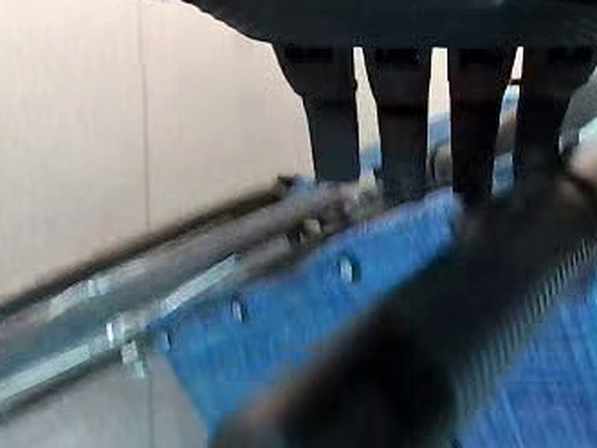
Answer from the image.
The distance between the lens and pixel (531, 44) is 0.075 metres.
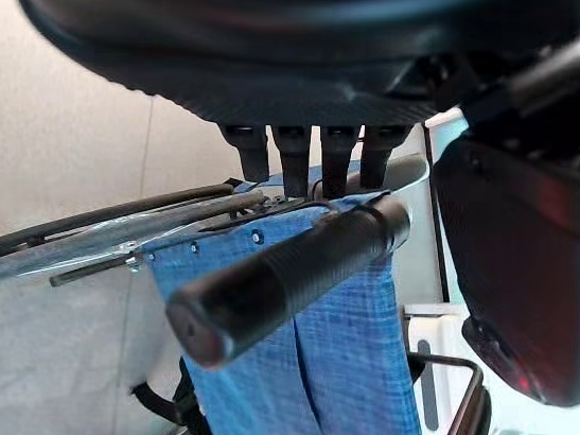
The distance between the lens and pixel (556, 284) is 0.057 metres.
